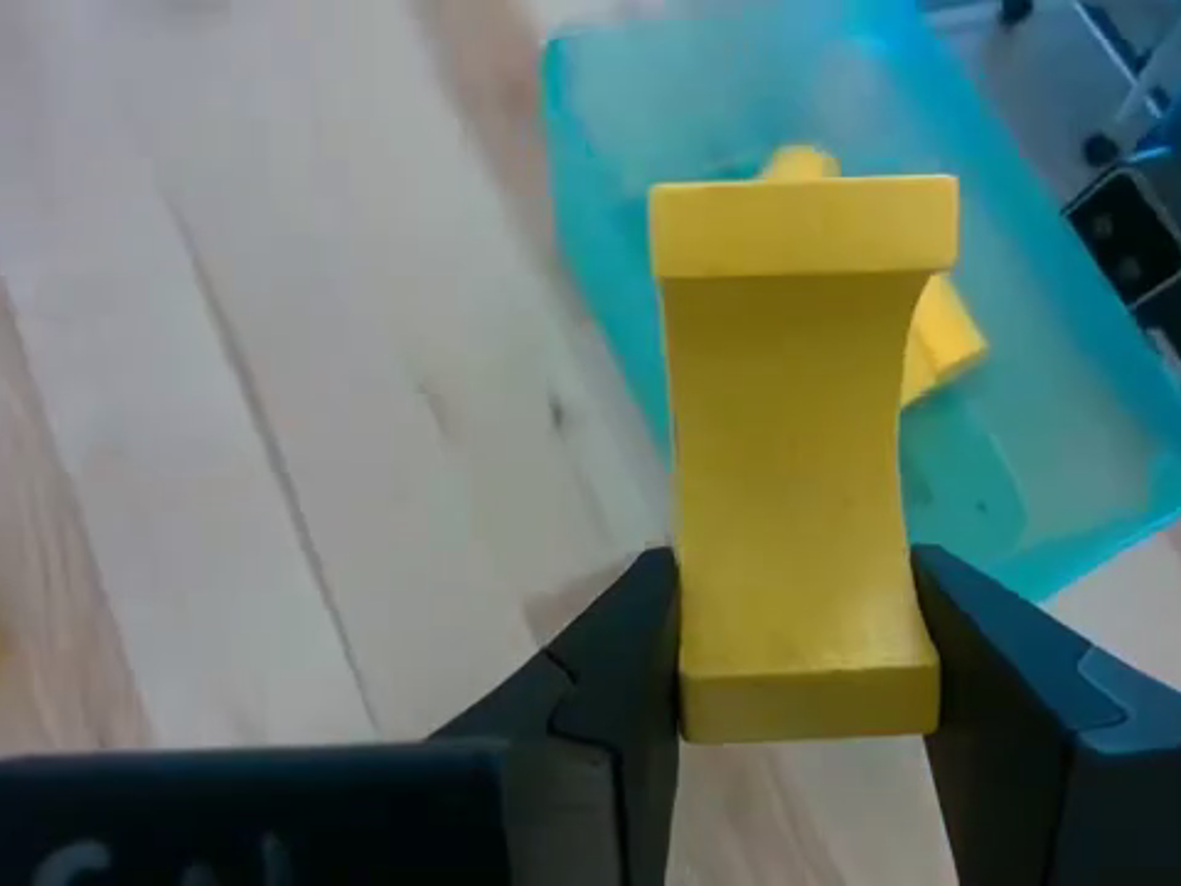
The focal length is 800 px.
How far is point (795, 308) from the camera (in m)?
0.088
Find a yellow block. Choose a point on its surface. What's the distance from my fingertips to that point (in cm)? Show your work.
Where the fingertips would meet: pixel (785, 590), depth ≈ 11.0 cm
Yellow block: pixel (798, 262), depth ≈ 8.1 cm
Forward = object depth − fingertip depth = 8.1 − 11.0 = -2.9 cm
Right of the fingertips ≈ -0.1 cm
Down from the fingertips ≈ -3.8 cm
Straight-line distance = √(forward² + right² + down²) = √((-2.9)² + (-0.1)² + (-3.8)²) = 4.8 cm
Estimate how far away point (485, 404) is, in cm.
23.5
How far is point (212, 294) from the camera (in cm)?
22.7
